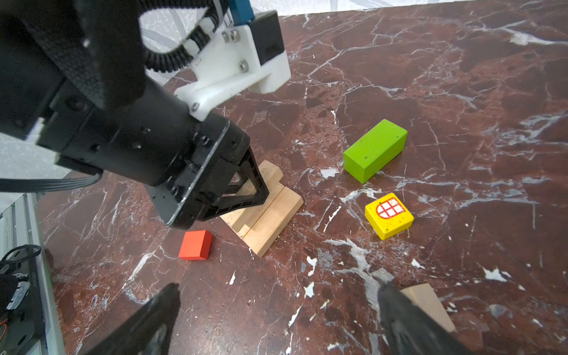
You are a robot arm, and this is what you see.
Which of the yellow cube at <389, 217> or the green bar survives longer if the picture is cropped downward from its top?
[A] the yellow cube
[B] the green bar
[A]
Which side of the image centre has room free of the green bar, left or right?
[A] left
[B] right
[A]
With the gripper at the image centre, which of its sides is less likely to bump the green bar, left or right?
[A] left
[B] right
[A]
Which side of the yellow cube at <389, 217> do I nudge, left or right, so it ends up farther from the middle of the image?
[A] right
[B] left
[B]
